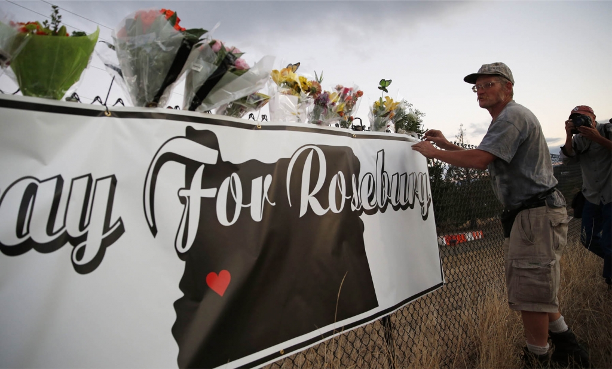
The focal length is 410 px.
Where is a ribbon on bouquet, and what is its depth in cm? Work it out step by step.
Pixel: (212, 80)
Endpoints: (189, 110), (233, 55)
Span in pixels = √((233 − 189)² + (110 − 55)²) = 70 px
Real span ≈ 27.9 cm
Depth = focal length × real span / span in pixels = 410 × 27.9 / 70 = 163.4 cm
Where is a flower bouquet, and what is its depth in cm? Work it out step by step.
Pixel: (152, 54)
Endpoints: (135, 105), (167, 9)
Span in pixels = √((167 − 135)² + (105 − 9)²) = 101 px
Real span ≈ 37.5 cm
Depth = focal length × real span / span in pixels = 410 × 37.5 / 101 = 152.2 cm
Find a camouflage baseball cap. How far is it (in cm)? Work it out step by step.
Pixel: (490, 71)
Endpoints: (463, 78), (511, 71)
Span in pixels = √((511 − 463)² + (78 − 71)²) = 49 px
Real span ≈ 27.1 cm
Depth = focal length × real span / span in pixels = 410 × 27.1 / 49 = 226.8 cm
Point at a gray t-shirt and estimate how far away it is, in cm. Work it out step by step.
Pixel: (519, 157)
Endpoints: (505, 106), (530, 196)
Span in pixels = √((530 − 505)² + (196 − 106)²) = 93 px
Real span ≈ 49.9 cm
Depth = focal length × real span / span in pixels = 410 × 49.9 / 93 = 220.0 cm
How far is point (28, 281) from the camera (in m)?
1.267
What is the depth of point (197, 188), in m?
1.572
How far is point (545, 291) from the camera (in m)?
2.144
